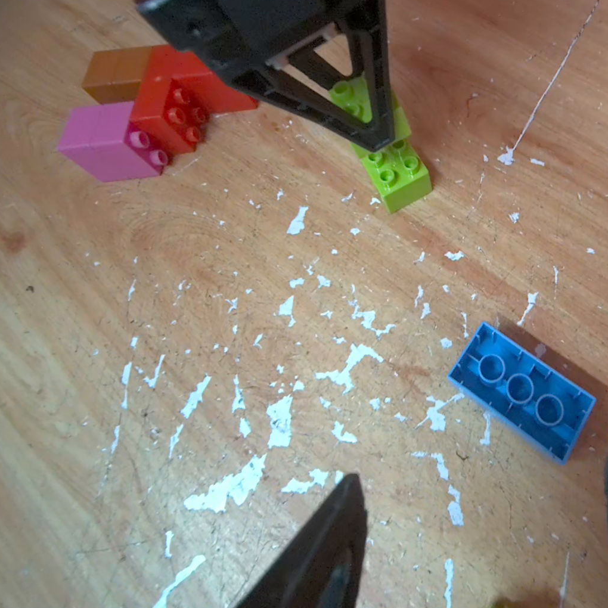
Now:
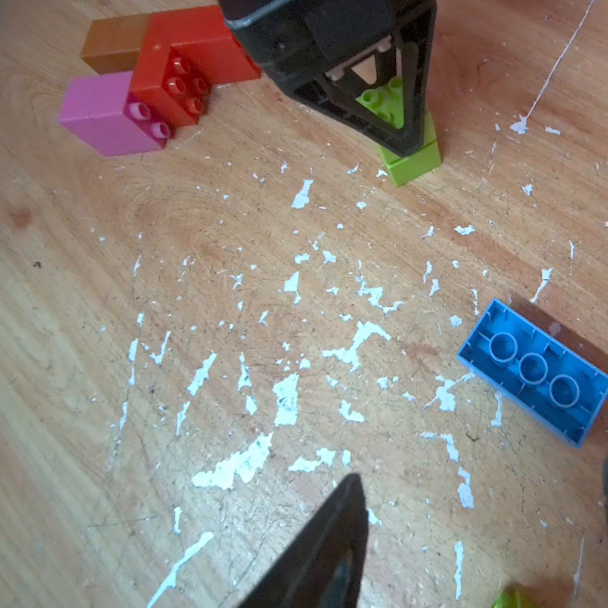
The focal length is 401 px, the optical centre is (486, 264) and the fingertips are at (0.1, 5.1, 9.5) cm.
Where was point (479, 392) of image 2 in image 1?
[469, 412]
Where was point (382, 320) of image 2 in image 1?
[375, 342]
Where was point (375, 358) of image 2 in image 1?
[368, 380]
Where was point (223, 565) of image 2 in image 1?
[214, 589]
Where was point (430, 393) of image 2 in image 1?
[421, 413]
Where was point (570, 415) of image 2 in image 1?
[555, 432]
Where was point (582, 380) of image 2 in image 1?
[566, 399]
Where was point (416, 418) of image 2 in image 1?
[408, 438]
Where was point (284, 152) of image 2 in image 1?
[280, 180]
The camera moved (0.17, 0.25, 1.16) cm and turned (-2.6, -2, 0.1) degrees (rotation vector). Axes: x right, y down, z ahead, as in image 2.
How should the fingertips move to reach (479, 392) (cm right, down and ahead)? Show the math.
In image 1: (469, 412)
Lens distortion: small
With the camera's turn undone = (469, 412) rotated by (2.6, 2, -0.1) degrees = (483, 392)
Shift in x = 483 - 479 = 4 px, too small to triangulate
Depth by eye ≈ 19.8 cm
Right of the camera ≈ -0.3 cm
Down from the camera ≈ 5.9 cm
Offset = (right, down, depth) - fingertips = (-0.3, 5.9, 19.8) - (0.1, 5.1, 9.5) = (-0.4, 0.8, 10.3) cm
Is that point where the fingertips would close? no
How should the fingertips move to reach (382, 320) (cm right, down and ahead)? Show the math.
In image 1: (375, 342)
Lens distortion: small
With the camera's turn undone = (375, 342) rotated by (2.6, 2, -0.1) degrees = (391, 323)
Shift in x = 391 - 382 = 9 px, too small to triangulate
Depth by eye ≈ 21.3 cm
Right of the camera ≈ -5.5 cm
Down from the camera ≈ 2.8 cm
Offset = (right, down, depth) - fingertips = (-5.5, 2.8, 21.3) - (0.1, 5.1, 9.5) = (-5.6, -2.3, 11.8) cm
Is that point where the fingertips would close? no
